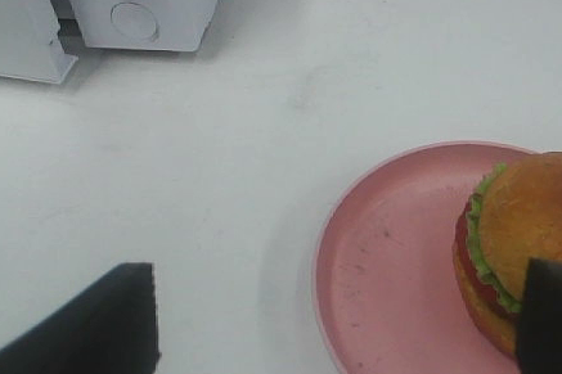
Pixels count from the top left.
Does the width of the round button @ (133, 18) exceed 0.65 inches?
yes
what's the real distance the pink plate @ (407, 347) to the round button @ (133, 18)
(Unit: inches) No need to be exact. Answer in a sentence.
I get 13 inches.
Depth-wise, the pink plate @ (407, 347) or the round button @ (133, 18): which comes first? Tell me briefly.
The pink plate.
